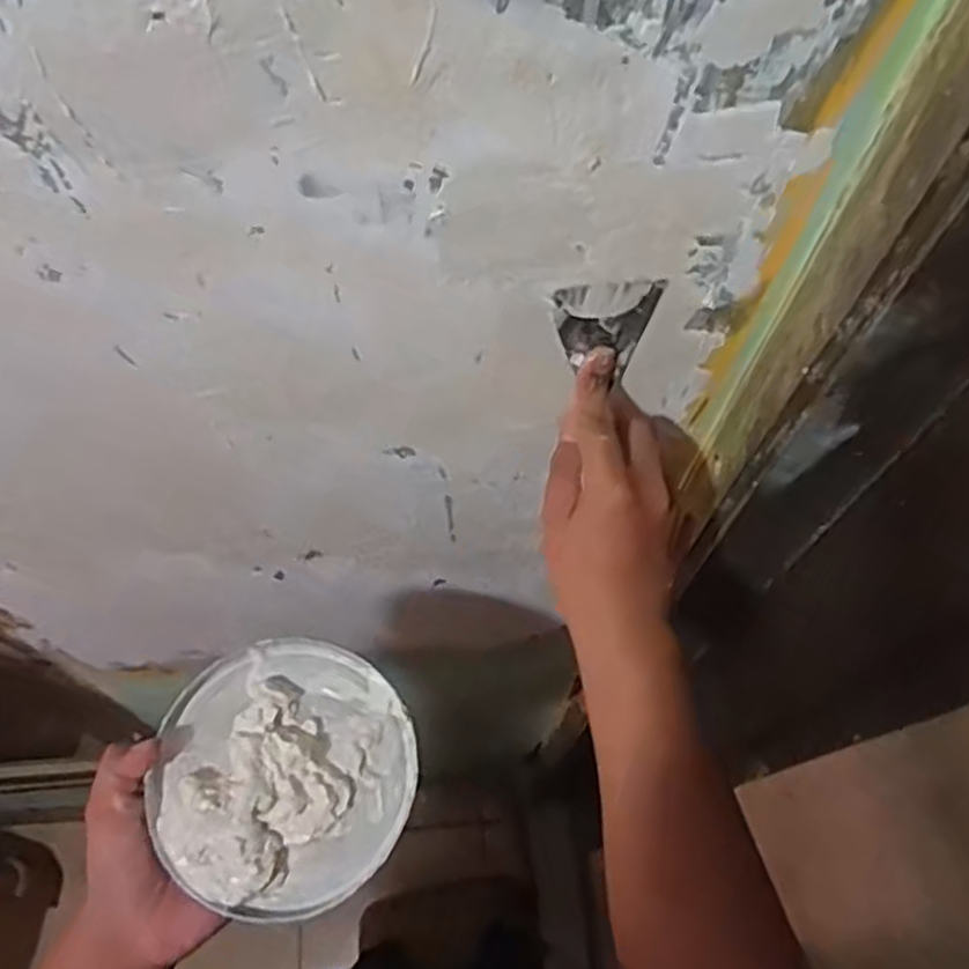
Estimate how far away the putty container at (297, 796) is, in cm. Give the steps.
Edge pixels: (280, 638), (280, 923)
Real size ≈ 16.6 cm
Size in the image = 923 - 638 = 285 px
Focal length ≈ 830 px
Distance from the camera = focal length · real size / size in the image = 830 · 16.6 / 285 = 48.3 cm
